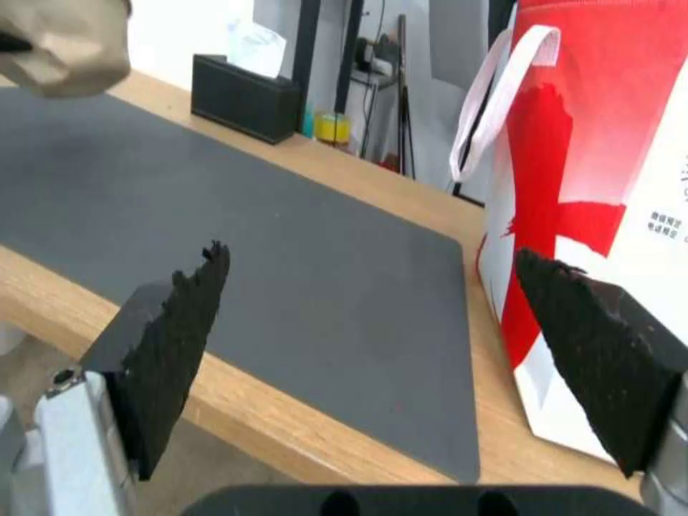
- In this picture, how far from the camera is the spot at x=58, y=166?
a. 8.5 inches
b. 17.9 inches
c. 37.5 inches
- b. 17.9 inches
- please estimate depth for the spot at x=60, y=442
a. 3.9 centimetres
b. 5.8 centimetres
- b. 5.8 centimetres
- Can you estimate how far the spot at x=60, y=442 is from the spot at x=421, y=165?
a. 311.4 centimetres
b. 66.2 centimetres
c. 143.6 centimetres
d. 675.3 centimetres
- a. 311.4 centimetres
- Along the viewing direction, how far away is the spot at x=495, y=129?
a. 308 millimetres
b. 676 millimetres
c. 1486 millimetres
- a. 308 millimetres
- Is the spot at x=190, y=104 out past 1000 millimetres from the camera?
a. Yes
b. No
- b. No
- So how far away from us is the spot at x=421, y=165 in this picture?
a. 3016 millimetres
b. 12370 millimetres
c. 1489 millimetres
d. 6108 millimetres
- a. 3016 millimetres
